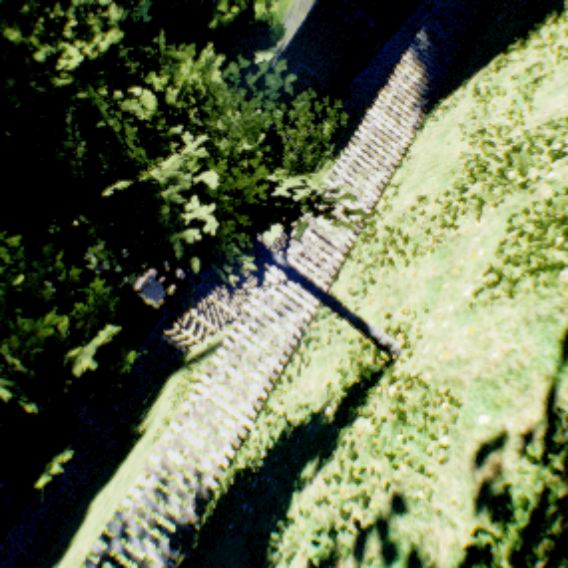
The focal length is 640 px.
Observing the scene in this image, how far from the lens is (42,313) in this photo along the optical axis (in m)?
24.3

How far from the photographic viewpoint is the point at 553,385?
582 cm

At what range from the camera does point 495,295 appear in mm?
7046

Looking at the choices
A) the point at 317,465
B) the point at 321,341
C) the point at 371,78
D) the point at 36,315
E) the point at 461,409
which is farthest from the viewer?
the point at 371,78

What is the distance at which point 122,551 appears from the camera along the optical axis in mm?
11024

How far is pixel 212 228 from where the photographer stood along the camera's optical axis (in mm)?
6775

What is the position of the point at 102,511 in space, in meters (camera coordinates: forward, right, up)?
(21.26, -5.61, -6.75)

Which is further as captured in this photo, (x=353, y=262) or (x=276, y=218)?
(x=353, y=262)

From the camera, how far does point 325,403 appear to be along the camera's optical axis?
31.8 feet

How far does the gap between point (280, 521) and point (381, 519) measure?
164 cm

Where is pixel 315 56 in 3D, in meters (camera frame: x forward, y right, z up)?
(28.33, 1.50, 10.63)

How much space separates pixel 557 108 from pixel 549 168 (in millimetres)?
1549

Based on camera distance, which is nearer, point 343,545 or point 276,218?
point 343,545

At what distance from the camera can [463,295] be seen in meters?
7.79

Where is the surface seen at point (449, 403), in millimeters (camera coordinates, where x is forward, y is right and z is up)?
(6573, 1611, -1101)

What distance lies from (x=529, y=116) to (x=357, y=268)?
175 inches

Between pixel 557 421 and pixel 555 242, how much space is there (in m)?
1.81

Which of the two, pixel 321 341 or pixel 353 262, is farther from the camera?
pixel 353 262

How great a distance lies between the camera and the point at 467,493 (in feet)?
19.8

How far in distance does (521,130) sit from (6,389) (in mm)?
18739

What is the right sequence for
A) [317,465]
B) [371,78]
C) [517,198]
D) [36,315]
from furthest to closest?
1. [371,78]
2. [36,315]
3. [317,465]
4. [517,198]

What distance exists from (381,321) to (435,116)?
6.93 metres

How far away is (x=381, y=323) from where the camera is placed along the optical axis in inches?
380
